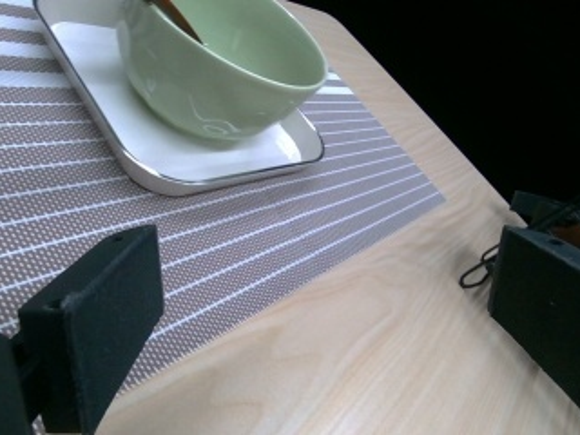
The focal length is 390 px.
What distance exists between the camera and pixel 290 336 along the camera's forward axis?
0.624 feet

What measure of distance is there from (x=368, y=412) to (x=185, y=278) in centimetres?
10.8

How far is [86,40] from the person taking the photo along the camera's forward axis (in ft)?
0.773

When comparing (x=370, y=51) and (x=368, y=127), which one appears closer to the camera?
(x=368, y=127)

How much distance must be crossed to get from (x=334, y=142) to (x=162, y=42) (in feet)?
0.623

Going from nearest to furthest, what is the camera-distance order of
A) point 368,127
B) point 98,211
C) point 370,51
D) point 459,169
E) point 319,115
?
point 98,211 < point 319,115 < point 368,127 < point 459,169 < point 370,51

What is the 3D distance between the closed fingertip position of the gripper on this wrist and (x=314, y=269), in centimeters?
11.6

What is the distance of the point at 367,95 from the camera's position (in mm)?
459

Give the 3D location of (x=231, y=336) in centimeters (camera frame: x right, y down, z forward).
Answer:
(-2.6, 5.2, 17.3)

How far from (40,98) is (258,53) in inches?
5.46

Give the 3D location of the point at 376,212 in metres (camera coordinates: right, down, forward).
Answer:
(0.067, -0.004, 0.305)

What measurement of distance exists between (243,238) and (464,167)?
14.88 inches

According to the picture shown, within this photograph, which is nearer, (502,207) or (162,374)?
(162,374)

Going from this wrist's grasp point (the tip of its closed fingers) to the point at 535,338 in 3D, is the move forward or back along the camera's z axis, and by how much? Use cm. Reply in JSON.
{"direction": "back", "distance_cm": 3.1}

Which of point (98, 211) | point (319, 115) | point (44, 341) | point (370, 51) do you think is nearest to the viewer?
point (44, 341)

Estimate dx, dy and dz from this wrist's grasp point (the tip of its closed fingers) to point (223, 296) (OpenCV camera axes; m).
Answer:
(-0.041, 0.029, 0.070)

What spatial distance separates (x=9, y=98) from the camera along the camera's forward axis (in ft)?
0.607

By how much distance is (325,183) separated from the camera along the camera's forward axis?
0.957 ft

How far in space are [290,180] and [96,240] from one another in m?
0.138

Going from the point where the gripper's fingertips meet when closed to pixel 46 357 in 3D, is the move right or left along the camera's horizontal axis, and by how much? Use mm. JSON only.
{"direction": "left", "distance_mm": 48}

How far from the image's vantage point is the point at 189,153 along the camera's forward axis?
0.225 meters

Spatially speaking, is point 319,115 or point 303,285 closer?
point 303,285

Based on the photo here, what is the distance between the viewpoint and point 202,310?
0.172 metres

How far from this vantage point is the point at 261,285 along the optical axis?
7.87 inches

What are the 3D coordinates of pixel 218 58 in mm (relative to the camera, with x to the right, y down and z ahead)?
(-31, -69, 172)

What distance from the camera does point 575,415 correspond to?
28.2cm

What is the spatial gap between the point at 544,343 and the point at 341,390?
0.404 feet
